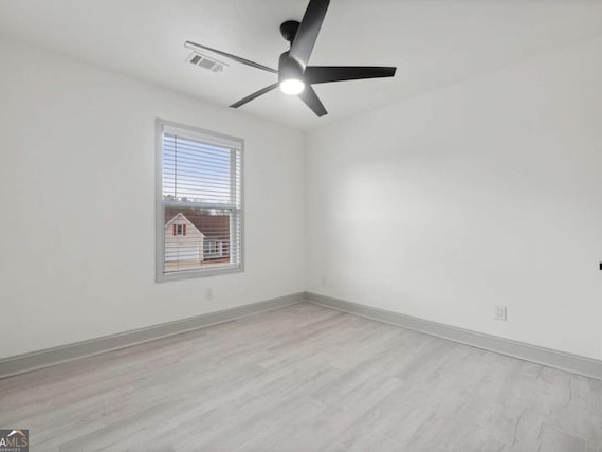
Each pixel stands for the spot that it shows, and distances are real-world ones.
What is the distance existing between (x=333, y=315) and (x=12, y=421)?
301cm

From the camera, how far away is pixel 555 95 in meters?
2.39

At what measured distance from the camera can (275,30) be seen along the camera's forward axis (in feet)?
7.10

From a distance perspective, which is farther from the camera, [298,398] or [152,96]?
[152,96]

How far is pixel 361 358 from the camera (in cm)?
257

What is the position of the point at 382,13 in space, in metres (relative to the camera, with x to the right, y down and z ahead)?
(0.57, -1.48, 1.99)

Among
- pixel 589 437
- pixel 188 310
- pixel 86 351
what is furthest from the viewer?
pixel 188 310

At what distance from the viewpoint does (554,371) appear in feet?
7.72

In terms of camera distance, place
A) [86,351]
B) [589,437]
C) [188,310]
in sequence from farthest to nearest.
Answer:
1. [188,310]
2. [86,351]
3. [589,437]

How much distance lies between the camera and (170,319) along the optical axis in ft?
10.2

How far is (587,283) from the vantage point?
2.28 m

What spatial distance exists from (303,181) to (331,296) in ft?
6.03

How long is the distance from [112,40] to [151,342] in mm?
2740

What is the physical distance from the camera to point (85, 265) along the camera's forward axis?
8.46 ft

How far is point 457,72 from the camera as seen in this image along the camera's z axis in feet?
9.04

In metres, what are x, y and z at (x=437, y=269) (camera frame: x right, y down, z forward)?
(1.48, 0.47, 3.11)

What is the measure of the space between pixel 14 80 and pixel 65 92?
31 centimetres

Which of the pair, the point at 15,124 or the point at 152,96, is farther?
the point at 152,96

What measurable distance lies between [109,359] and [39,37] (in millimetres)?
2694

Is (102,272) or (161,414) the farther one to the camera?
(102,272)

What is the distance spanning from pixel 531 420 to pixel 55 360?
11.7 ft

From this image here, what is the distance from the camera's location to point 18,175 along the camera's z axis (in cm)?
228

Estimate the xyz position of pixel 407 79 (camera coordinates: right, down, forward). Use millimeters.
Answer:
(1081, -1477, 2905)
